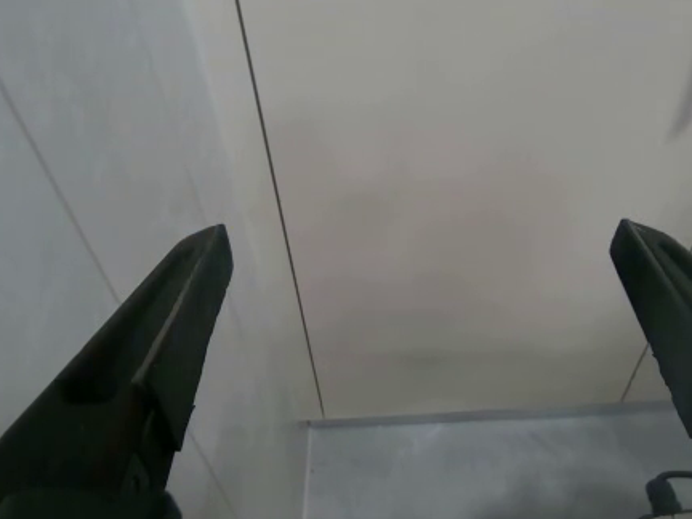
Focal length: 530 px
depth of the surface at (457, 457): 0.703 meters
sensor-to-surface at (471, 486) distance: 0.677 meters
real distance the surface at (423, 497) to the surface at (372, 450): 0.091 meters
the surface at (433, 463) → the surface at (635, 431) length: 0.302 meters
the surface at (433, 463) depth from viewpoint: 0.699 meters
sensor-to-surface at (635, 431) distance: 0.722 meters
